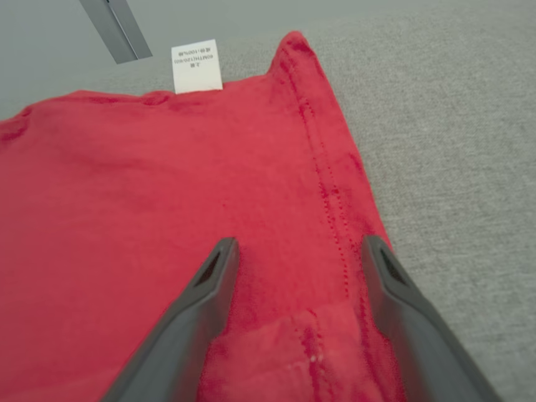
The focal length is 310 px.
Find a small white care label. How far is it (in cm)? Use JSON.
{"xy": [196, 66], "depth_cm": 17.3}
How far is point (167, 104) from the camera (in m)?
0.170
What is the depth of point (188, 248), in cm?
11.2
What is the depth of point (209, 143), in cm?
14.7
